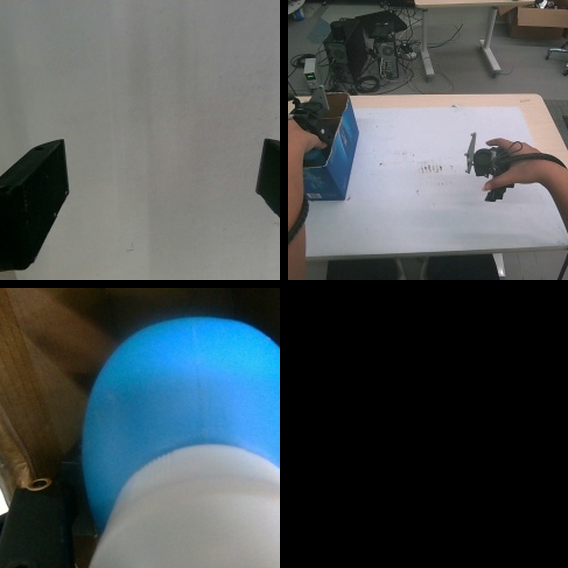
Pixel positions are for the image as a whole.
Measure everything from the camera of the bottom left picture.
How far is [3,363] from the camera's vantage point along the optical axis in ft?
0.220

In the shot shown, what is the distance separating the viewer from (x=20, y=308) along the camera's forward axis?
76mm

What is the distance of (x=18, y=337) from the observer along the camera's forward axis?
74 mm

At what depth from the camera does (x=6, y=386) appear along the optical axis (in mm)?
68

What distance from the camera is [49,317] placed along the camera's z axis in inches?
3.66
